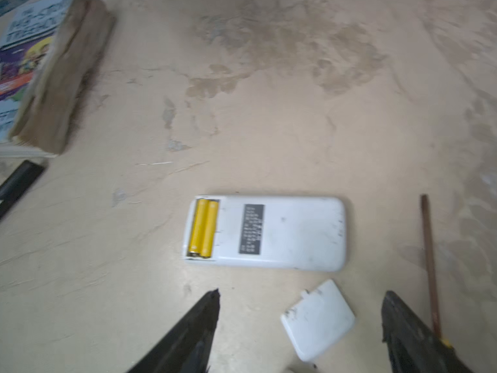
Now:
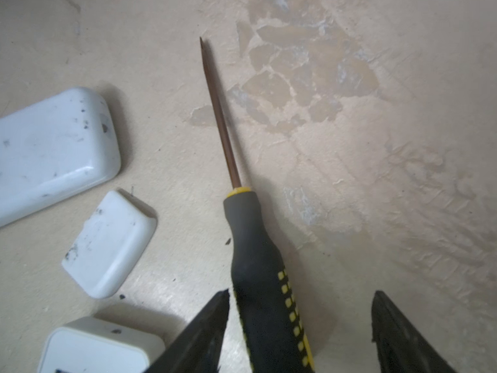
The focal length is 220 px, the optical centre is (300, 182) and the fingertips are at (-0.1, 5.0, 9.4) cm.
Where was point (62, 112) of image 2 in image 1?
[326, 216]
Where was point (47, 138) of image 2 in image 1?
[311, 228]
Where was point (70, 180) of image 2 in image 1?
[318, 267]
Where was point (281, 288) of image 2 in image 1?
out of view
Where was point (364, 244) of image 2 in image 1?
out of view
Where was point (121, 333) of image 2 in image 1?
out of view
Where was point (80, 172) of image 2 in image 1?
[327, 265]
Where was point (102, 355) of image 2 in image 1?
out of view
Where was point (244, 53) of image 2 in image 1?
[454, 218]
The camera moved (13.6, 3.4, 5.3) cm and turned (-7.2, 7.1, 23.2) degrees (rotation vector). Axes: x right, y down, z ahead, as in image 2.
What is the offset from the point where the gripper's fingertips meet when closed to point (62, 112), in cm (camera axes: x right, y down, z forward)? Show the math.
In image 1: (326, 216)
Lens distortion: small
With the camera's turn undone = (326, 216) rotated by (7.2, -7.1, -23.2) degrees = (305, 181)
Disparity in x = 305 - 62 = 243 px
Pixels from centre = 305 - 300 = 5 px
Depth = (focal length * move right - pixels from centre * move ahead) / disparity = (220 * 13.6 - 5 * 5.3) / 243 = (2992 - 26.5) / 243 = 2965.5 / 243 = 12.2 cm
Right of the camera ~ -13.2 cm
Down from the camera ~ -3.7 cm
From the fingertips = (right, down, depth) - fingertips = (-13.2, -3.7, 12.2) - (-0.1, 5.0, 9.4) = (-13.1, -8.7, 2.8) cm
Between the fingers? no
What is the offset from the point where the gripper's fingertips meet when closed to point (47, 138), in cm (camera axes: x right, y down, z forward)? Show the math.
In image 1: (311, 228)
Lens distortion: small
With the camera's turn undone = (311, 228) rotated by (7.2, -7.1, -23.2) degrees = (296, 198)
Disparity in x = 296 - 47 = 249 px
Pixels from centre = 296 - 300 = -4 px
Depth = (focal length * move right - pixels from centre * move ahead) / disparity = (220 * 13.6 - (-4) * 5.3) / 249 = (2992 - (-21.2)) / 249 = 3013.2 / 249 = 12.1 cm
Right of the camera = (x - centre x) * depth / focal length = (47 - 300) * 12.1 / 220 = -13.9 cm
Down from the camera = (y - centre y) * depth / focal length = (138 - 182) * 12.1 / 220 = -2.4 cm
From the fingertips = (right, down, depth) - fingertips = (-13.9, -2.4, 12.1) - (-0.1, 5.0, 9.4) = (-13.8, -7.4, 2.7) cm
Between the fingers? no
